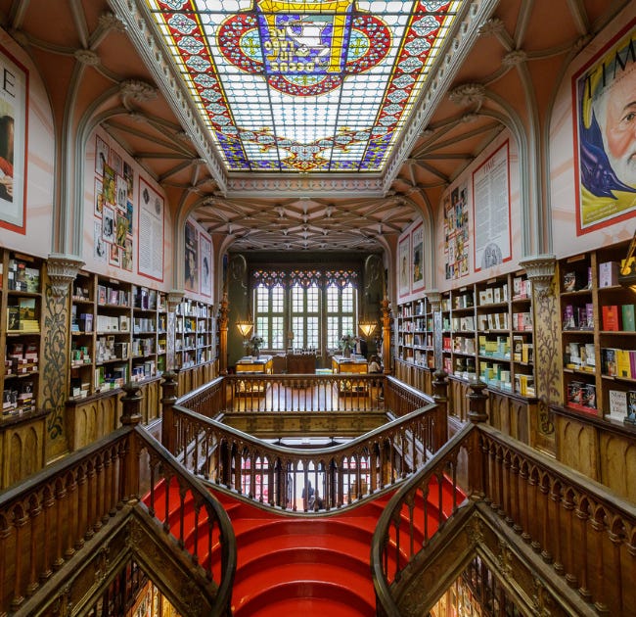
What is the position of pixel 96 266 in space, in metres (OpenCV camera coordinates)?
(-3.27, -0.61, 5.38)

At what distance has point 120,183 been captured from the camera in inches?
244

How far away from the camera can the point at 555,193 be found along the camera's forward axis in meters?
4.52

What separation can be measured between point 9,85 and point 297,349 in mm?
11982

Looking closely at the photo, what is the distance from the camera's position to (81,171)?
4691 millimetres

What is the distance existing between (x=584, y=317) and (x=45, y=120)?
6.71 metres

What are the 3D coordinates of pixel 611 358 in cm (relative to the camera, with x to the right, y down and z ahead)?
(294, 51, 365)

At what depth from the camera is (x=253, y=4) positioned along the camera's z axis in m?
3.98

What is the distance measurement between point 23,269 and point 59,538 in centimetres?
298

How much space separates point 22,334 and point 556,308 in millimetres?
6265

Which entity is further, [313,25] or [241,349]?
[241,349]

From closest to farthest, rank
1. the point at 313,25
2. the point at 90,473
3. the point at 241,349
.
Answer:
the point at 90,473
the point at 313,25
the point at 241,349

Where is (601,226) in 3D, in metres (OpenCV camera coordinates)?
(2.91, -0.84, 3.74)

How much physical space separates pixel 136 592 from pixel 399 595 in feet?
8.19

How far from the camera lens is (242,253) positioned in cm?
1578

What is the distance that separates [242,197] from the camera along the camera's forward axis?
881cm

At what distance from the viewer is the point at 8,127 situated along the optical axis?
149 inches

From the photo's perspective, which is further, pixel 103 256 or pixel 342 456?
pixel 103 256

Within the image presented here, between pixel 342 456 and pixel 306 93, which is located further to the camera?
pixel 306 93

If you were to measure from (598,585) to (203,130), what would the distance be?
7.50 m

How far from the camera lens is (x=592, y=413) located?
388cm

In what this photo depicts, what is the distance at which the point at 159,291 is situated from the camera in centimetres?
779

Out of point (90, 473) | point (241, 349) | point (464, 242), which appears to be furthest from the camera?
point (241, 349)
